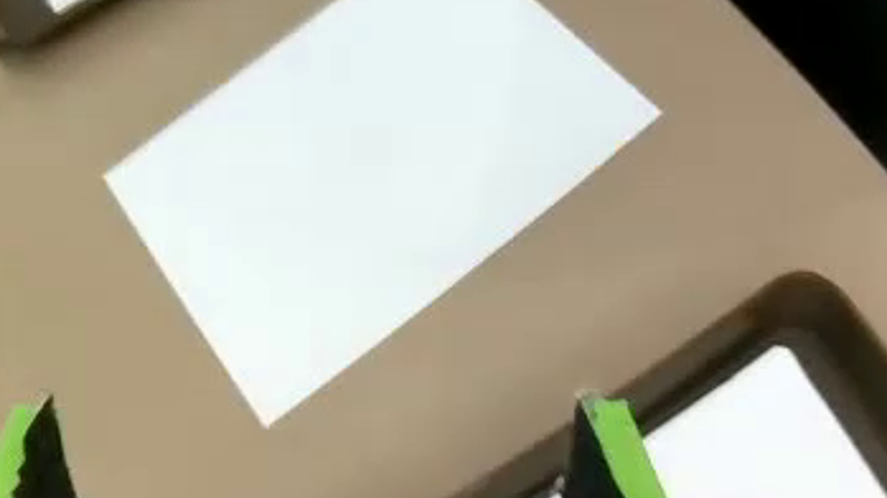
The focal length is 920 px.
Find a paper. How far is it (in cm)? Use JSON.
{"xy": [425, 118], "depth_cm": 56.2}
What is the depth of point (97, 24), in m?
0.675
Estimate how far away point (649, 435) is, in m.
0.432
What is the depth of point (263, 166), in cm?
57.7
